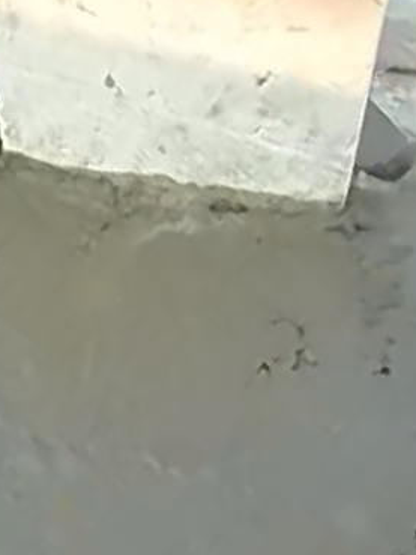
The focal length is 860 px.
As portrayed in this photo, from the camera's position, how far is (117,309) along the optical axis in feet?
1.679

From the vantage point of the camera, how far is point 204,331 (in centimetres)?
49.4

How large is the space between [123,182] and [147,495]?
0.243m

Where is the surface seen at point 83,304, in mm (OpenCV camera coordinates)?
(-75, 17, 515)

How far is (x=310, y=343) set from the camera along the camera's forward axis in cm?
49.6

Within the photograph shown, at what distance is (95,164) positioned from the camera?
23.01 inches

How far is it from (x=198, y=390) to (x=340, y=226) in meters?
0.161

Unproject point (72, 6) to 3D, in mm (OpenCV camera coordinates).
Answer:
(-79, -156, 516)

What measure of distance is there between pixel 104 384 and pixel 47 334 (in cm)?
5.4

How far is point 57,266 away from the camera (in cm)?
54.1

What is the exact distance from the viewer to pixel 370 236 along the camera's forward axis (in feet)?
1.844

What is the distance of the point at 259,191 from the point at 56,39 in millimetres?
157

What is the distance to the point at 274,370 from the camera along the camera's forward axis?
47.9 cm

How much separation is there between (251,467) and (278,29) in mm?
242

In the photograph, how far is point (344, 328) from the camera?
1.663ft

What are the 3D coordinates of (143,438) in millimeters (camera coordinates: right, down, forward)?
(-33, 83, 438)

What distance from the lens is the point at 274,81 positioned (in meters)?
0.517

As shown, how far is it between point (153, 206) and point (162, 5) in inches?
5.20
